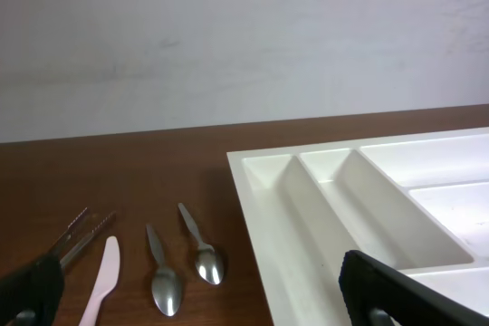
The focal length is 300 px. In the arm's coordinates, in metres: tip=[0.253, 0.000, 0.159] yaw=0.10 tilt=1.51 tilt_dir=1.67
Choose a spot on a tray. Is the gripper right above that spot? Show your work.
Tray: pixel (387, 196)
Spot straight below the gripper: below the image
Offset right in the image ≈ 0.201 m
Offset up in the image ≈ 0.205 m
Image right, in the arm's axes = (cos(yaw), sin(yaw)) = (cos(0.10), sin(0.10)) = (0.995, 0.100)
Image up, in the arm's axes = (-sin(yaw), cos(yaw)) = (-0.100, 0.995)
Move = offset right × image right + offset up × image up = 0.201 × (0.995, 0.100) + 0.205 × (-0.100, 0.995) = (0.179, 0.224) m
Goal = tip + move = (0.253, 0.000) + (0.179, 0.224) = (0.432, 0.224) m
Distance to move = √(0.179² + 0.224²) = 0.287 m
Lined up (within 0.02 m)? 0.287 ≥ 0.02, so no
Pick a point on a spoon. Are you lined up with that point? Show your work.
Spoon: pixel (207, 263)
Spot straight below the gripper: below the image
Offset right in the image ≈ -0.006 m
Offset up in the image ≈ 0.142 m
Image right, in the arm's axes = (cos(yaw), sin(yaw)) = (cos(0.10), sin(0.10)) = (0.995, 0.100)
Image up, in the arm's axes = (-sin(yaw), cos(yaw)) = (-0.100, 0.995)
Move = offset right × image right + offset up × image up = -0.006 × (0.995, 0.100) + 0.142 × (-0.100, 0.995) = (-0.020, 0.141) m
Goal = tip + move = (0.253, 0.000) + (-0.020, 0.141) = (0.233, 0.141) m
Distance to move = √((-0.020)² + 0.141²) = 0.142 m
Lined up (within 0.02 m)? 0.142 ≥ 0.02, so no
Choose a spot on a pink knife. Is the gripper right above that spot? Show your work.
Pink knife: pixel (107, 277)
Spot straight below the gripper: below the image
Offset right in the image ≈ -0.111 m
Offset up in the image ≈ 0.139 m
Image right, in the arm's axes = (cos(yaw), sin(yaw)) = (cos(0.10), sin(0.10)) = (0.995, 0.100)
Image up, in the arm's axes = (-sin(yaw), cos(yaw)) = (-0.100, 0.995)
Move = offset right × image right + offset up × image up = -0.111 × (0.995, 0.100) + 0.139 × (-0.100, 0.995) = (-0.124, 0.127) m
Goal = tip + move = (0.253, 0.000) + (-0.124, 0.127) = (0.129, 0.127) m
Distance to move = √((-0.124)² + 0.127²) = 0.177 m
Lined up (within 0.02 m)? 0.177 ≥ 0.02, so no
